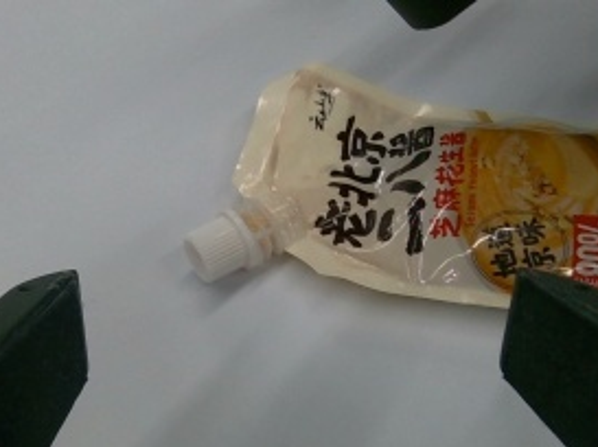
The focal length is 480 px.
the white ribbed cap seen at [222, 250] width across: 21 millimetres
